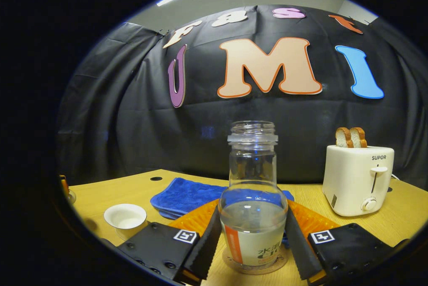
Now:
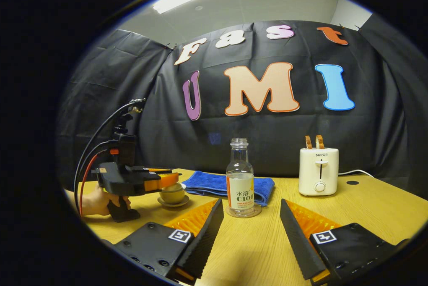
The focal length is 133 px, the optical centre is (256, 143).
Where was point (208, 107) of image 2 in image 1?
[196, 89]
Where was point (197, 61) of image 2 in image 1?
[188, 41]
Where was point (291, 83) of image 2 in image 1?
[310, 60]
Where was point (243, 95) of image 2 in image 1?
[245, 72]
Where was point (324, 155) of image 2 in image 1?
[381, 158]
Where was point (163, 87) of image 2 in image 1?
[147, 72]
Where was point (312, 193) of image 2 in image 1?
[356, 213]
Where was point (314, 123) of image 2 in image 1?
[342, 112]
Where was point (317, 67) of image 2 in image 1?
[337, 48]
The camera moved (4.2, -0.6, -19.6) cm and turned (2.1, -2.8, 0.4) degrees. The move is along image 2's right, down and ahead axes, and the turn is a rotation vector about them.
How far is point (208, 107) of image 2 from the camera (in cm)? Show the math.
Same point in image 1: (196, 89)
Lens distortion: too large to triangulate
Depth ≈ 68.7 cm
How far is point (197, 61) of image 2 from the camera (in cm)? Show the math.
Same point in image 1: (188, 41)
Lens distortion: too large to triangulate
Depth ≈ 72.9 cm
